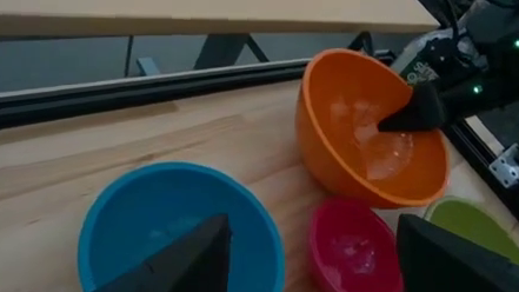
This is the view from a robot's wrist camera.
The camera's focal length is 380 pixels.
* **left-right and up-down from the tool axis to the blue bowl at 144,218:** 130 millimeters to the left and 91 millimeters down
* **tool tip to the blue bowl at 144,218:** 244 millimeters
